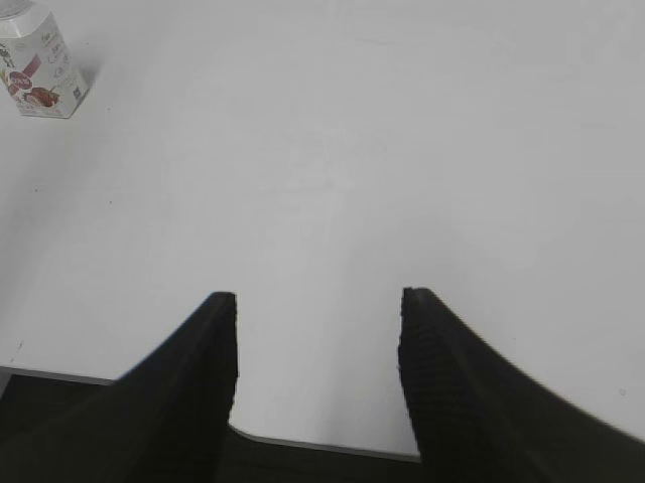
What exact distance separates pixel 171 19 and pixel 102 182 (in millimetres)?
259

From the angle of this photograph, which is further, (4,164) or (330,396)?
(4,164)

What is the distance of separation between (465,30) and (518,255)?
31.3 centimetres

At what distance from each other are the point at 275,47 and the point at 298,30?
0.138 ft

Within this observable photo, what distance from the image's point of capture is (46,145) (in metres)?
0.482

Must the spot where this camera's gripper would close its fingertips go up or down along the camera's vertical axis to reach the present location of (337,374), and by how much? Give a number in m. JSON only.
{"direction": "down", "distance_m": 0.082}

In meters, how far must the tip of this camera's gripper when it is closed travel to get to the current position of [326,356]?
0.247

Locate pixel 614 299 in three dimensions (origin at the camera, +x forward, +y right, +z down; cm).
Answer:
(38.4, 22.3, 5.9)

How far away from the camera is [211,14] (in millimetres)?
611

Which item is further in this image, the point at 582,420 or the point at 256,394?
the point at 256,394

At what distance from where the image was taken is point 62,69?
0.453 m

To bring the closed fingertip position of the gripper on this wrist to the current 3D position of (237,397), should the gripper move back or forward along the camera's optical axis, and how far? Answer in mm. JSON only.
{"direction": "forward", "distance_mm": 220}

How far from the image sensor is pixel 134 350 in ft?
1.184

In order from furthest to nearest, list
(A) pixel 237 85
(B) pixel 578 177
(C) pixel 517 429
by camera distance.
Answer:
(A) pixel 237 85, (B) pixel 578 177, (C) pixel 517 429

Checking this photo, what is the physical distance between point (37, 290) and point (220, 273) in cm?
14.1

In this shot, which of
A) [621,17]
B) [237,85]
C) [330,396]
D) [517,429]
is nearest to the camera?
[517,429]

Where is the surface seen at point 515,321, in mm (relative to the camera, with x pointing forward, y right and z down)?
(373, 143, 74)

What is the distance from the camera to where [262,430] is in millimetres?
329

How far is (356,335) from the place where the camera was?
0.367 m

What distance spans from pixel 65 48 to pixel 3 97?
5.19 inches

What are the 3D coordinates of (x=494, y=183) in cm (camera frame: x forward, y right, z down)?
(45.2, 15.5, -3.6)

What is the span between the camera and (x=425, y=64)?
554mm

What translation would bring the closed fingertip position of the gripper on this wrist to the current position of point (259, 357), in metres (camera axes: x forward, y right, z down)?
(0.236, -0.046, 0.072)

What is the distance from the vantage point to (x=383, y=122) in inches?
19.73

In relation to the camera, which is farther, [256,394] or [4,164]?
[4,164]

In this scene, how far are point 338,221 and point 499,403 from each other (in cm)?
35.7

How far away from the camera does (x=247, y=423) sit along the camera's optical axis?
331 mm
